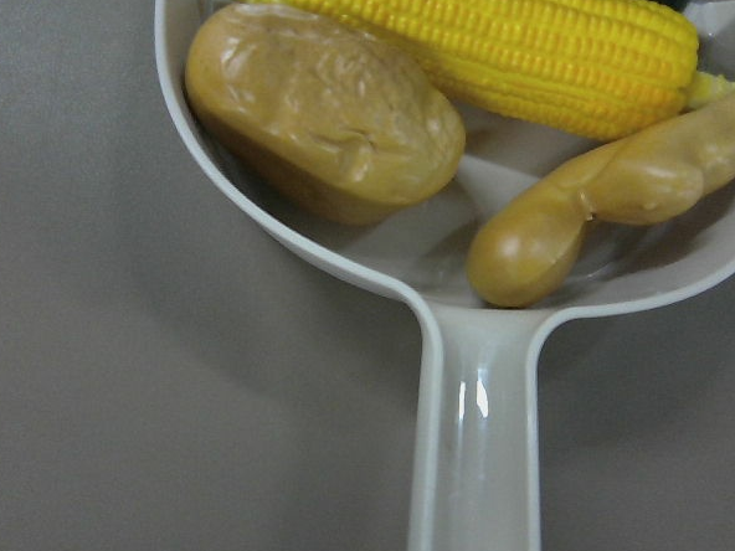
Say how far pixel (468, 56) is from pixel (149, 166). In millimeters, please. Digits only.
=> 123
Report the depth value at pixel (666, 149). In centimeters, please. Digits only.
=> 18.6
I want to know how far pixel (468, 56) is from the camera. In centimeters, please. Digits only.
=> 20.2
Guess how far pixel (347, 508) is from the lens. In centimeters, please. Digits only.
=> 20.3
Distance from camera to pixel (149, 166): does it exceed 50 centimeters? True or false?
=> false
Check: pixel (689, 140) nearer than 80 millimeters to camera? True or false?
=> false
